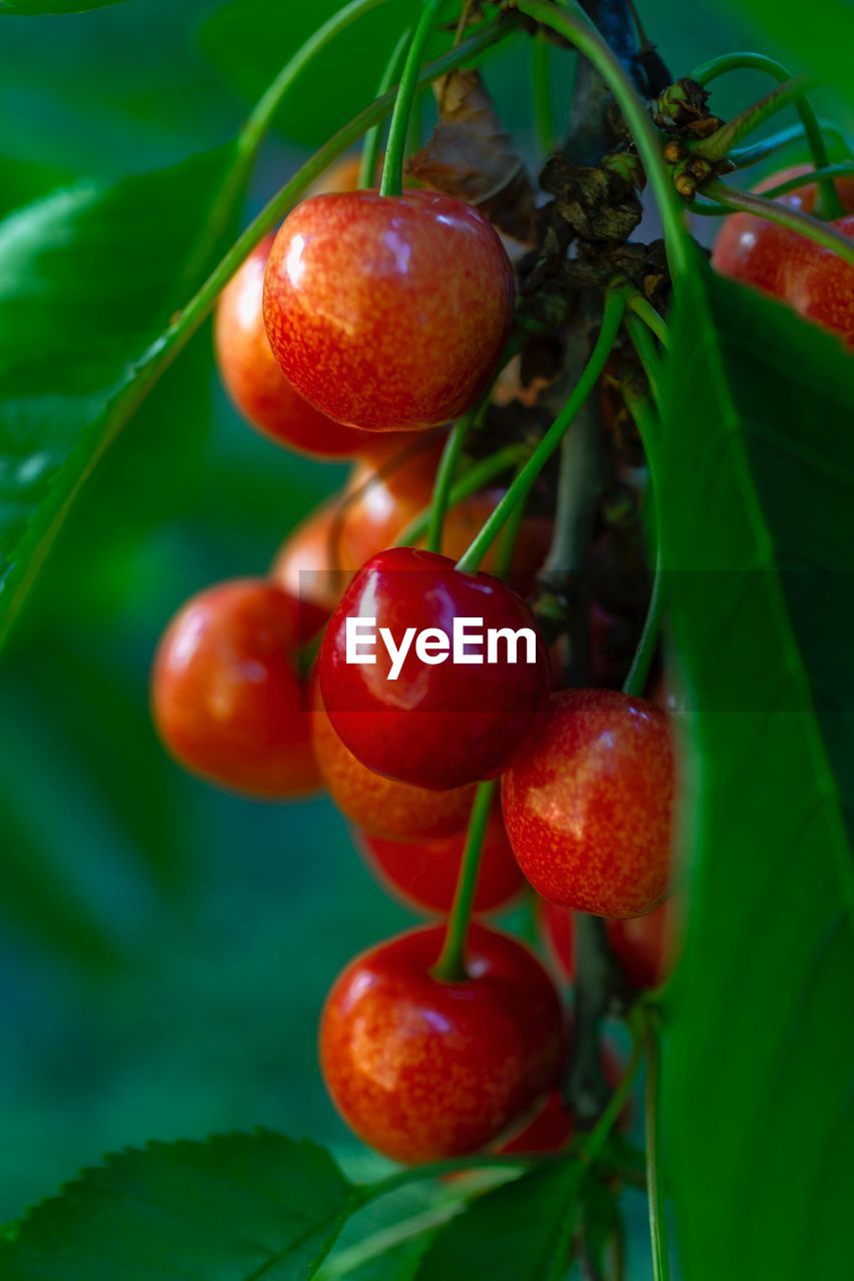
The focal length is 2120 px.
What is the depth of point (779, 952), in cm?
15.5
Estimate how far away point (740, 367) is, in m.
0.167
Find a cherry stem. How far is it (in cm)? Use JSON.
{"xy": [657, 593], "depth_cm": 19.4}
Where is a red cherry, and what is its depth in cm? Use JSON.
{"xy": [387, 306], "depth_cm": 18.0}
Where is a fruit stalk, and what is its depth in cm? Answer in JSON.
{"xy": [465, 891], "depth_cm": 22.2}
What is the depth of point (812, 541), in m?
0.164
